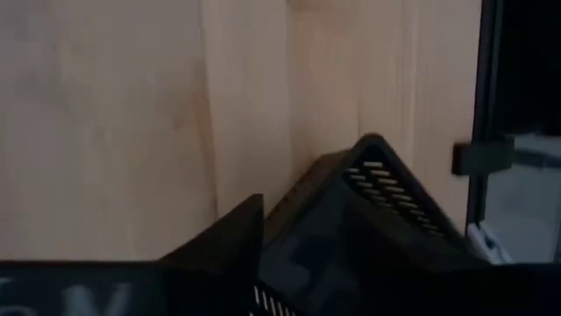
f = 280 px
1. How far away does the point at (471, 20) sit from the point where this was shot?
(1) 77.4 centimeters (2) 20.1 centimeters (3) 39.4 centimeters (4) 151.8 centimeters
(2)
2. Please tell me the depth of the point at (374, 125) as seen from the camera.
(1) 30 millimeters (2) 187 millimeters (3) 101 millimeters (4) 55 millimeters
(2)
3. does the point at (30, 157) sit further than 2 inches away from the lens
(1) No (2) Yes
(2)
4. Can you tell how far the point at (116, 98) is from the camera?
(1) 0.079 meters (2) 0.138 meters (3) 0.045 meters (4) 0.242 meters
(2)
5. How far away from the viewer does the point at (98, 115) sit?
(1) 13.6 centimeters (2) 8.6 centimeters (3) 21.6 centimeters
(1)
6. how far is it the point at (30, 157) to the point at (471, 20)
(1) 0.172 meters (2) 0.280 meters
(2)
